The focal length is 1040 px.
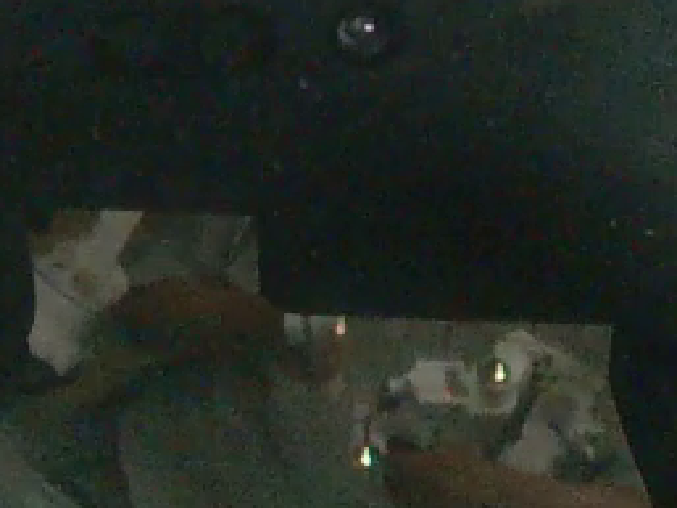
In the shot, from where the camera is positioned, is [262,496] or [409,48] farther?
[262,496]

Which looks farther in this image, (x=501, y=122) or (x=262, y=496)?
(x=262, y=496)

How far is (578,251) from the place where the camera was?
0.075m

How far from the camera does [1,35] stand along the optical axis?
66 mm

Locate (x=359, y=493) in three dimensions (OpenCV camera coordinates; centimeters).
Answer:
(0.2, 2.0, 8.9)

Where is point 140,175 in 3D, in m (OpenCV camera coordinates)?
(-0.014, -0.006, 0.073)

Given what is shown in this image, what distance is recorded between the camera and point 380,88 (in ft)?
0.223

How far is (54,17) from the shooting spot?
66 millimetres

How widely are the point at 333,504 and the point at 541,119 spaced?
3.9 centimetres

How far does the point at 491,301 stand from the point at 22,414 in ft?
0.126

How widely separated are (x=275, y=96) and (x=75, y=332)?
1.02 inches

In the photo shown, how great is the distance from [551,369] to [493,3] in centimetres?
3.0

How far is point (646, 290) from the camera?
0.076 m

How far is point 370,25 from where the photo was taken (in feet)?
0.215

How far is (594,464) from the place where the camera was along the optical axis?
8.5cm

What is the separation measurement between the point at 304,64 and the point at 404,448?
0.113 feet

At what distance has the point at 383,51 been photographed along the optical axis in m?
0.067

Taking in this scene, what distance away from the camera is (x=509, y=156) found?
0.232 ft

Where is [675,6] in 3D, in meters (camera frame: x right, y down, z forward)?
(0.021, -0.015, 0.064)

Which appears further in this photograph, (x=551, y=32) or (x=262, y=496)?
(x=262, y=496)
